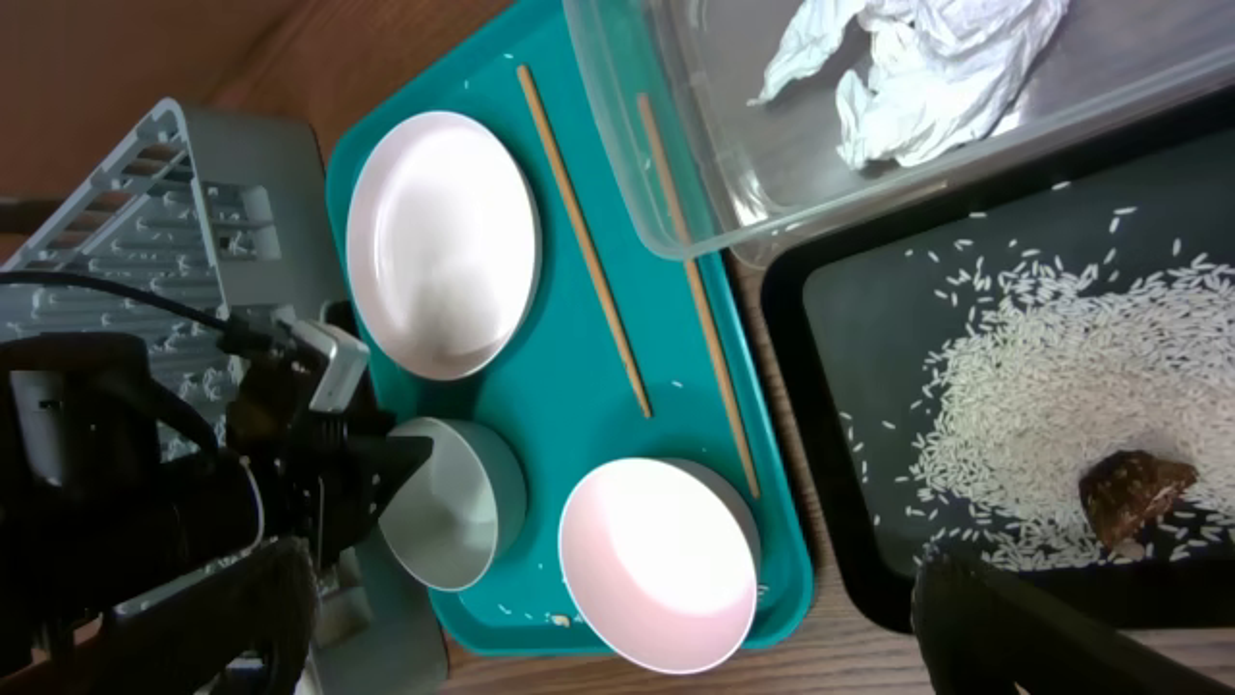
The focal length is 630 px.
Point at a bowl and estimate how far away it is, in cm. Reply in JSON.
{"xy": [658, 533], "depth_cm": 37.7}
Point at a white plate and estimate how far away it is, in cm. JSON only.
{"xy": [444, 234], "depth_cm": 45.4}
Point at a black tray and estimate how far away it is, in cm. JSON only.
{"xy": [1154, 165], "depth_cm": 25.3}
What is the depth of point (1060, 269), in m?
0.273
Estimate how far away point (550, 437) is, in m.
0.425
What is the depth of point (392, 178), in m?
0.464
